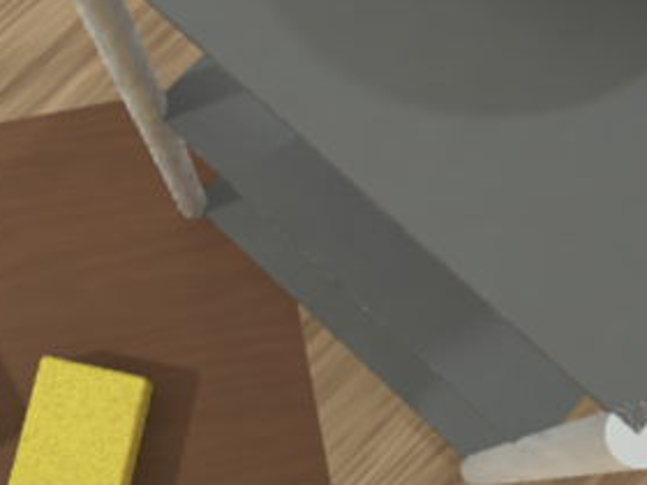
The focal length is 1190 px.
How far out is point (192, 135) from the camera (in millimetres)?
641

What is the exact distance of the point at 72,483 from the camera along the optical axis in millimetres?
783

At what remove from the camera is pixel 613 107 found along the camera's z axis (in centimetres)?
41.7

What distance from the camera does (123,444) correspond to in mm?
788

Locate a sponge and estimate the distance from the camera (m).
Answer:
(77,456), 0.787 m

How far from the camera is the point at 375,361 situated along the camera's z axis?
832mm

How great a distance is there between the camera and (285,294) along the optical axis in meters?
0.85
